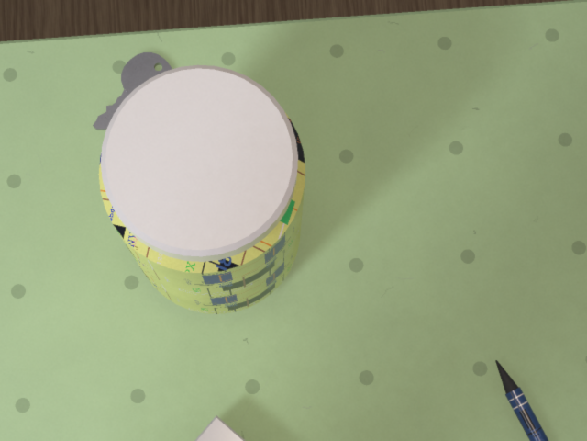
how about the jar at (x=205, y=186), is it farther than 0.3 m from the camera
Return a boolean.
True

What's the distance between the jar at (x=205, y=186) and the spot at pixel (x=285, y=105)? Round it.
0.16 m

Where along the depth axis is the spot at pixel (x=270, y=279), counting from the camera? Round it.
0.56 m

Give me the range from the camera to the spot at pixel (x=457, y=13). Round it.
0.63 m

